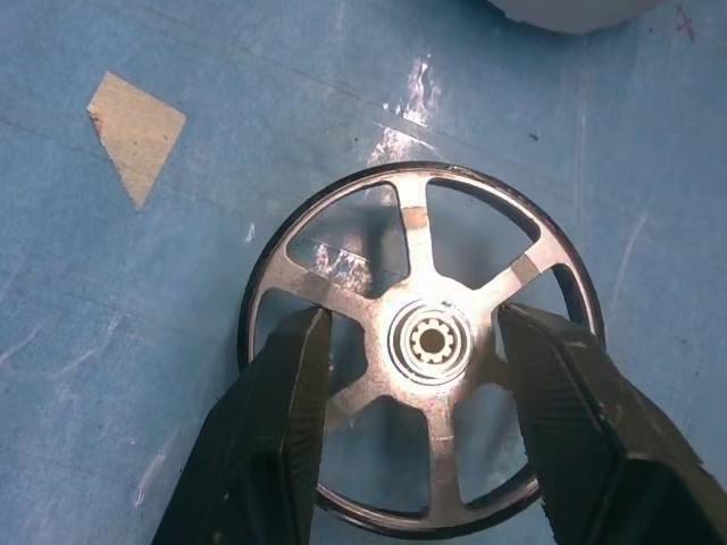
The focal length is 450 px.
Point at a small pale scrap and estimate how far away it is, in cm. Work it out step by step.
Pixel: (138, 127)
Edges: (95, 125), (164, 162)
Size in pixels = sqrt((164 - 95)^2 + (162 - 125)^2) = 78 px
Real size: about 2.1 cm
Distance = focal length * real size / size in pixels = 450 * 2.1 / 78 = 12.1 cm
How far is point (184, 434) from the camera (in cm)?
11.7
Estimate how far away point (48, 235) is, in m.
0.117
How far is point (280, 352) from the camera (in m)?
0.079
